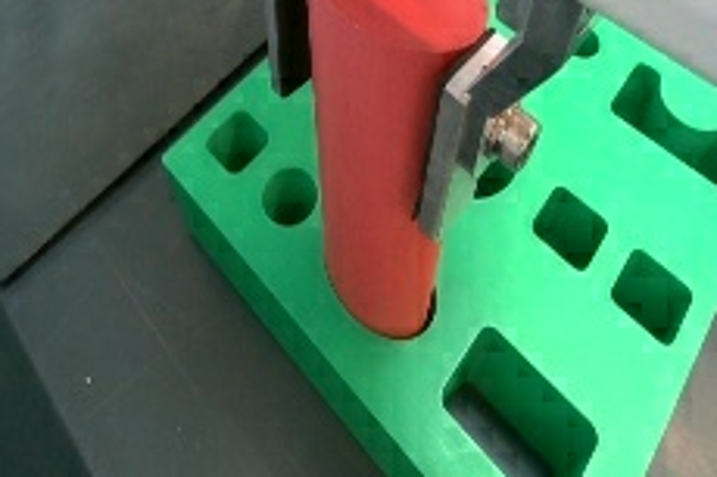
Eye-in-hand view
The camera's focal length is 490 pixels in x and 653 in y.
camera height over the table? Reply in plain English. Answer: The camera is at 24.0 cm.
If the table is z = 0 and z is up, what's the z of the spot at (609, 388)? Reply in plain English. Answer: Its height is 5.0 cm.
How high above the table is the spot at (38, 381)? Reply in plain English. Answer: It's 0.0 cm up.
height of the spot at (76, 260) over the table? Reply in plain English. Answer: Its height is 0.0 cm.
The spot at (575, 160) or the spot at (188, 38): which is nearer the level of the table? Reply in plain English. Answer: The spot at (188, 38) is lower.
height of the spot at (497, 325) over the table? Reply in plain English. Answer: Its height is 5.0 cm.
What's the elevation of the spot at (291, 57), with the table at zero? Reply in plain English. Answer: Its height is 13.4 cm.
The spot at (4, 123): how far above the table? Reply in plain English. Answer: It's 4.6 cm up.
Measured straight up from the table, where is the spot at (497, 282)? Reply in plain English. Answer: It's 5.0 cm up.
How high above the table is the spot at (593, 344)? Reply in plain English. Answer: It's 5.0 cm up.
